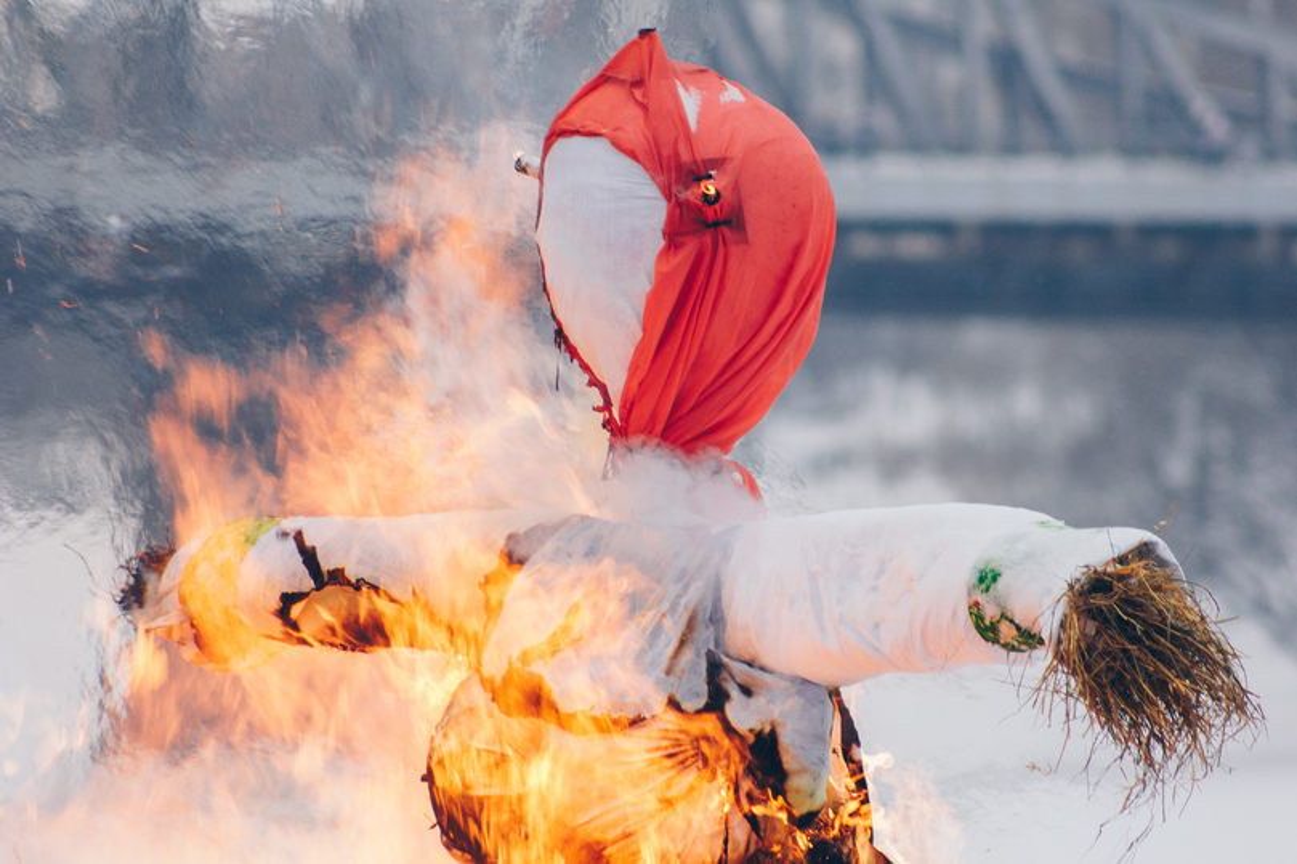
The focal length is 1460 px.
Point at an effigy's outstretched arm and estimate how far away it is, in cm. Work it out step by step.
Location: (908, 587)
Endpoints: (725, 609), (1174, 558)
Size in pixels = √((1174 - 725)² + (609 - 558)²) = 452 px
Physical size ≈ 49.8 cm
Distance from the camera = focal length × physical size / size in pixels = 1460 × 49.8 / 452 = 160.9 cm
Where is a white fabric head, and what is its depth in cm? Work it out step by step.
Location: (600, 250)
Endpoints: (590, 138), (613, 404)
Size in pixels = √((613 - 590)² + (404 - 138)²) = 267 px
Physical size ≈ 32.3 cm
Distance from the camera = focal length × physical size / size in pixels = 1460 × 32.3 / 267 = 176.6 cm
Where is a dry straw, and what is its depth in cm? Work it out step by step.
Location: (1148, 674)
Endpoints: (1094, 568), (1203, 776)
Size in pixels = √((1203 - 1094)² + (776 - 568)²) = 235 px
Physical size ≈ 22.9 cm
Distance from the camera = focal length × physical size / size in pixels = 1460 × 22.9 / 235 = 142.3 cm
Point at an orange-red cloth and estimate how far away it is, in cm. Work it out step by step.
Location: (711, 247)
Endpoints: (653, 32), (749, 484)
Size in pixels = √((749 - 653)² + (484 - 32)²) = 462 px
Physical size ≈ 56.1 cm
Distance from the camera = focal length × physical size / size in pixels = 1460 × 56.1 / 462 = 177.3 cm
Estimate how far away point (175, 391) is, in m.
2.35
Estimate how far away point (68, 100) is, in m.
2.30
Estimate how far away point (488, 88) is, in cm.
225.4
